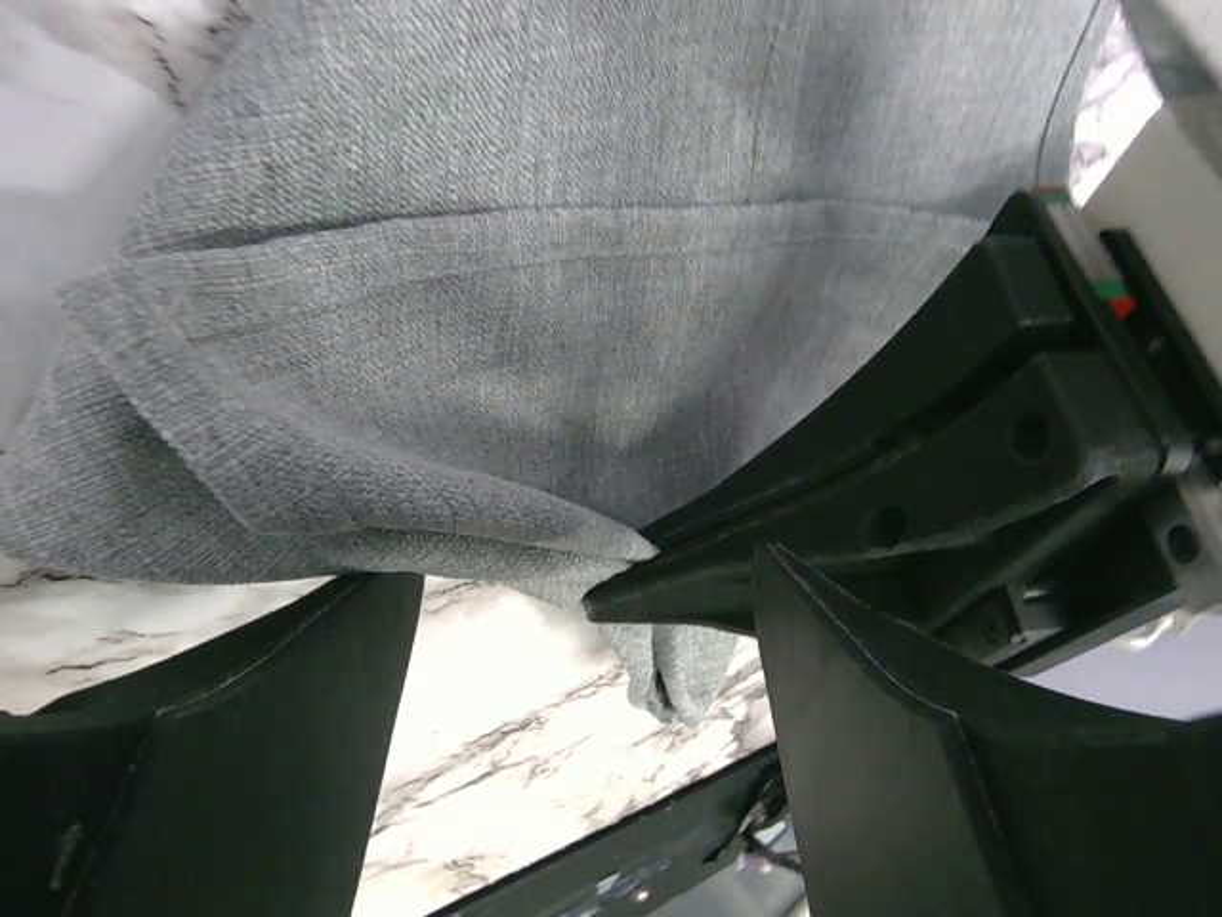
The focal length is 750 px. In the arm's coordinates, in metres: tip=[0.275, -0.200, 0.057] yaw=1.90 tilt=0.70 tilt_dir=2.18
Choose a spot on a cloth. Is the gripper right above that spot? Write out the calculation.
Cloth: at (472, 277)
Going straight down, the gripper lands at: (488, 471)
Offset right in the image: about 0.004 m
Offset up in the image: about 0.045 m
Image right, in the arm's axes = (cos(yaw), sin(yaw)) = (cos(1.90), sin(1.90)) = (-0.323, 0.946)
Image up, in the arm's axes = (-sin(yaw), cos(yaw)) = (-0.946, -0.323)
Move = offset right * image right + offset up * image up = 0.004 * (-0.323, 0.946) + 0.045 * (-0.946, -0.323) = (-0.044, -0.011) m
New position = tip + move = (0.275, -0.200) + (-0.044, -0.011) = (0.231, -0.211) m
Distance to move = sqrt((-0.044)^2 + (-0.011)^2) = 0.045 m
Lined up (within 0.02 m)? 0.045 >= 0.02, so no
